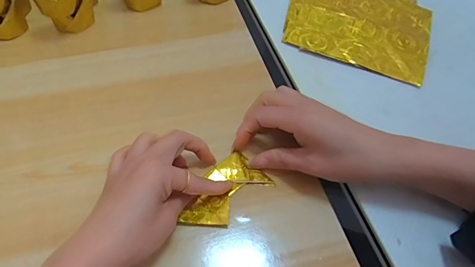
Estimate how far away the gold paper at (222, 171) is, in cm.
29.7
